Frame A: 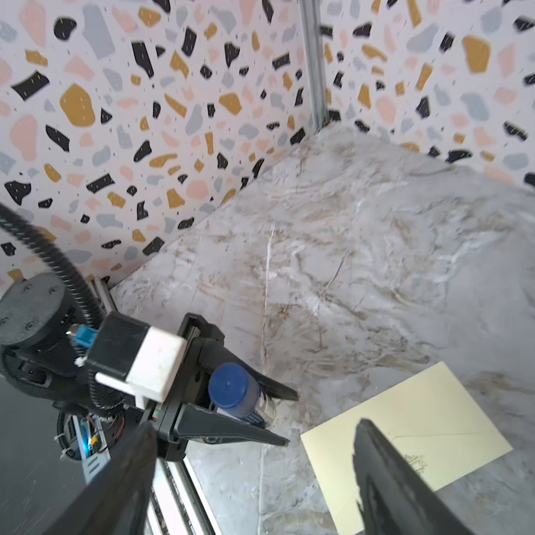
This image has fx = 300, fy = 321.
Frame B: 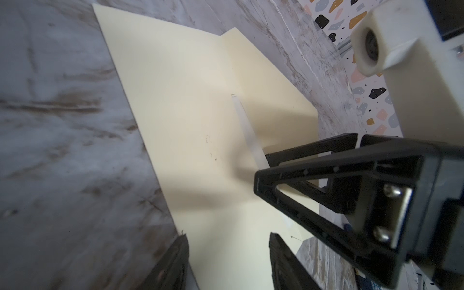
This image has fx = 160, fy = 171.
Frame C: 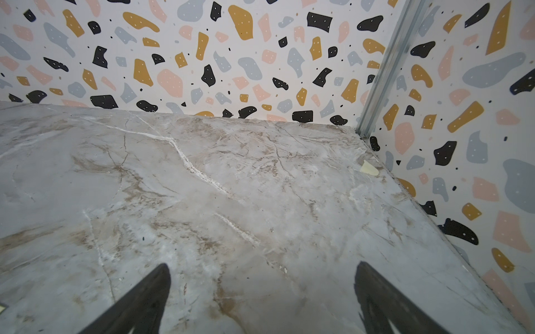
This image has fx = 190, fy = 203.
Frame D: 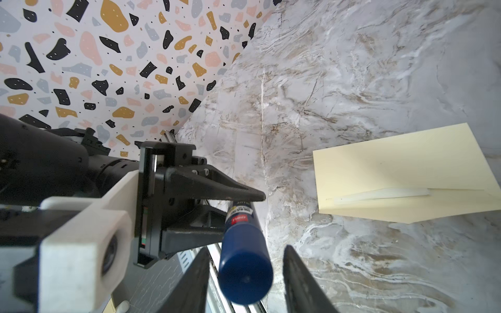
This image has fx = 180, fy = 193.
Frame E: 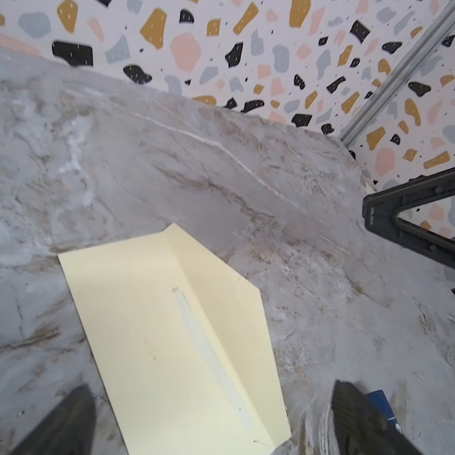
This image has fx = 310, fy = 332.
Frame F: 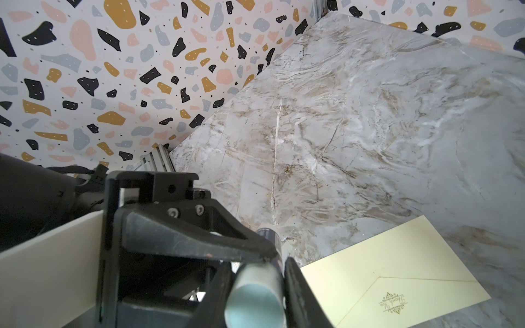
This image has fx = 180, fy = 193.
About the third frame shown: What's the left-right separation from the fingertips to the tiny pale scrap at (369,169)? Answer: The left/right displacement of the tiny pale scrap at (369,169) relative to the tool tip is 0.201 m right.
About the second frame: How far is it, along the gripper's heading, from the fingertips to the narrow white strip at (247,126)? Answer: Along where the gripper points, the separation between its tips and the narrow white strip at (247,126) is 0.090 m.
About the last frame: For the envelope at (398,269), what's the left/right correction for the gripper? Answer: For the fingers to line up with the envelope at (398,269), the hand should shift 0.216 m right.
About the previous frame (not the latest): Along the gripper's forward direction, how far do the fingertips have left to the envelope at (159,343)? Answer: Depth-wise, along the approach, the envelope at (159,343) lies in front of the fingers by 0.142 m.
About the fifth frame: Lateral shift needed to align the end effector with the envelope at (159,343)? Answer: The lateral shift required before the jaws line up with the envelope at (159,343) is 0.045 m left.
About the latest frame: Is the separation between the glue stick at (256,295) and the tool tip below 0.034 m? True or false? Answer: True
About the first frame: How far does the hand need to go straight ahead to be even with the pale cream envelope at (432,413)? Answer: For the fingertips to be even with the pale cream envelope at (432,413), the arm must advance 0.199 m.
